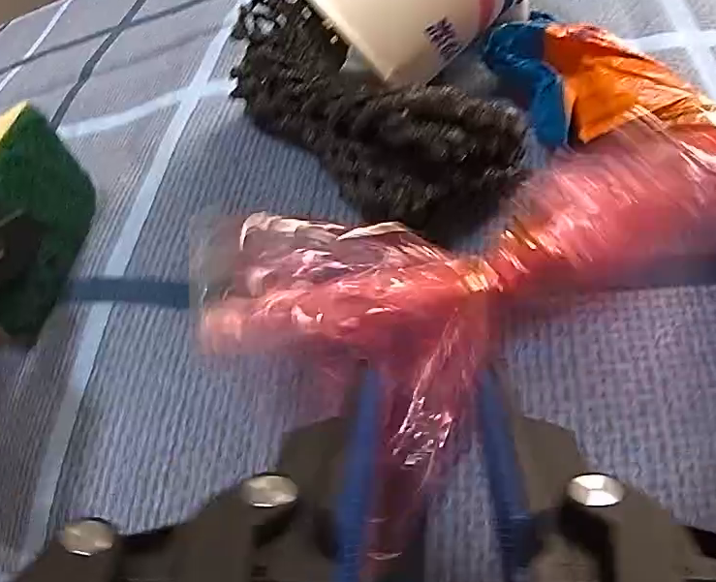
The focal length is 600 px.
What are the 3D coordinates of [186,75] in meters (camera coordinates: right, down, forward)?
(-0.084, -0.100, 0.264)

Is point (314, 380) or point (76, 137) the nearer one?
point (314, 380)

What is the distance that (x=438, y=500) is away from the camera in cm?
12.7

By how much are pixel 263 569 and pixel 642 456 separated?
8.7cm

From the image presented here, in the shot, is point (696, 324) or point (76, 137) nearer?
point (696, 324)

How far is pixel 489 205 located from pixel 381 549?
0.327 feet

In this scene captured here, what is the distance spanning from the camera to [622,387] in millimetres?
128

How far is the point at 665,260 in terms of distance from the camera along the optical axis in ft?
0.470

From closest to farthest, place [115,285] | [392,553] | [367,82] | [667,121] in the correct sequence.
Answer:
[392,553] < [667,121] < [367,82] < [115,285]

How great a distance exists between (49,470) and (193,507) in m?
0.053

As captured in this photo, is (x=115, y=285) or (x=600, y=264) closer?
(x=600, y=264)

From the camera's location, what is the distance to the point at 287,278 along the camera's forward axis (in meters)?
0.133

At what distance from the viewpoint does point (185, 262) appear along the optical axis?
0.623 ft

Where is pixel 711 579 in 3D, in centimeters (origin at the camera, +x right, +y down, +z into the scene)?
(4.4, 3.9, 6.1)

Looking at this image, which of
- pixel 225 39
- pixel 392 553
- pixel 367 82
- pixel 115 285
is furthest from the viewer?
pixel 225 39

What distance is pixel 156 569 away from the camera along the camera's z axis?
72mm

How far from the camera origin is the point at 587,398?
0.130m

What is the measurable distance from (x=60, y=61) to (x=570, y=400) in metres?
0.370

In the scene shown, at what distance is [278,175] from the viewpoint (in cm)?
20.3

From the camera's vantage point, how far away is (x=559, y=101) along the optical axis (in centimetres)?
16.5

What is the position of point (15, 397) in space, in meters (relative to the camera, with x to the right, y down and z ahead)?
(-0.117, 0.038, 0.178)

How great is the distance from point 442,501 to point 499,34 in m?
0.140

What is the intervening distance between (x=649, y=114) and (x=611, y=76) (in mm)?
17
